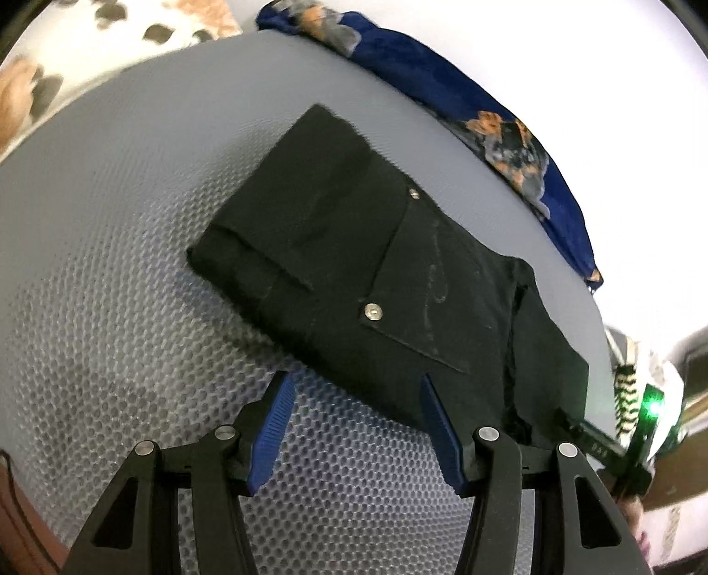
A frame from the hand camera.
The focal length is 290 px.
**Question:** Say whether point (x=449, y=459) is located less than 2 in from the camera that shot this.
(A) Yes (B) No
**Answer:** (B)

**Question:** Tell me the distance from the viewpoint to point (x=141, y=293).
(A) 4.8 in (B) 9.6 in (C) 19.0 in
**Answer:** (A)

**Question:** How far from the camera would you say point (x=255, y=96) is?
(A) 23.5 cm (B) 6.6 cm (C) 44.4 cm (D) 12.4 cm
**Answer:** (A)

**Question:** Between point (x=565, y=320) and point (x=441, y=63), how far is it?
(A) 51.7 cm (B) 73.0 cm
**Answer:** (A)

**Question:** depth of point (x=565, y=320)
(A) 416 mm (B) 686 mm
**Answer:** (A)

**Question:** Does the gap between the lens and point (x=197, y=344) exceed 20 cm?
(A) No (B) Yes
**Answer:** (A)

